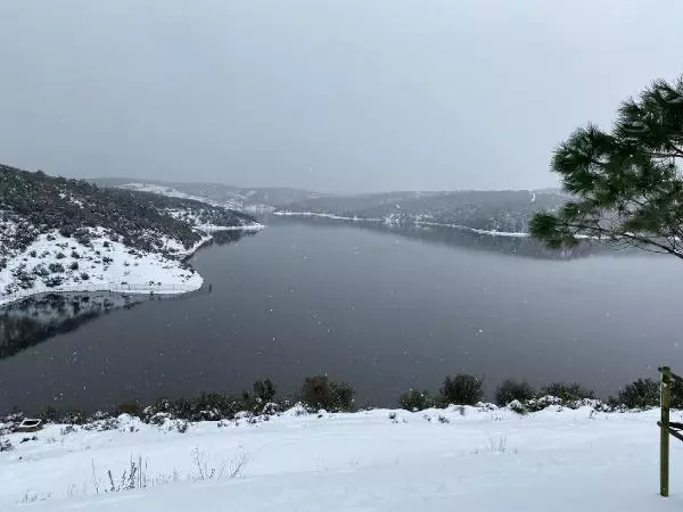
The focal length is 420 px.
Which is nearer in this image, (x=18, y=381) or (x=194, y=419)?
(x=194, y=419)

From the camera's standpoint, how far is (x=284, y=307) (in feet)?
208

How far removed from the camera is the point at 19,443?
53.6 ft

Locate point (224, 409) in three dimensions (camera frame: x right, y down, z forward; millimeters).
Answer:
(-6681, 8767, 24281)

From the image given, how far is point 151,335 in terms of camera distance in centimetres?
4950

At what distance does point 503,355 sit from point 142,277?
61790 millimetres

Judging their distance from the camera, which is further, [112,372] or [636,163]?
[112,372]

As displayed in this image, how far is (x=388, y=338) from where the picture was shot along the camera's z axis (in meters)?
49.2

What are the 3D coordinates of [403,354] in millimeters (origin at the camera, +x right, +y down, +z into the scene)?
(6410, 10173, 43812)

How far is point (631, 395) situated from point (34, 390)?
145ft

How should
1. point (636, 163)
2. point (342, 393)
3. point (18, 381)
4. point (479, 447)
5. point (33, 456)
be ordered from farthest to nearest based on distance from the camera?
point (18, 381) → point (342, 393) → point (33, 456) → point (479, 447) → point (636, 163)

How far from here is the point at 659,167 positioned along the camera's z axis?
20.6ft

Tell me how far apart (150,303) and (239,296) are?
13.5 metres

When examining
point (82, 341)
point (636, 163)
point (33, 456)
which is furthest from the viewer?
point (82, 341)

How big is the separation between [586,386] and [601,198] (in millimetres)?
36445

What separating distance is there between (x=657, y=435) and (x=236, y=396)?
90.7 ft

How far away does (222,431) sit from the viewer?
1473 cm

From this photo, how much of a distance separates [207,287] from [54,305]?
75.3 feet

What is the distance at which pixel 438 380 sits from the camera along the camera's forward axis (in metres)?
37.1

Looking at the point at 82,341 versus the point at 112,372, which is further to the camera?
the point at 82,341

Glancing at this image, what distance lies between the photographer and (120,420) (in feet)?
63.7

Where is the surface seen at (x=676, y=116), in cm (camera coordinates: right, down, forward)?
(455, -189, 576)

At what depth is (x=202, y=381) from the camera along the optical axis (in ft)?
118
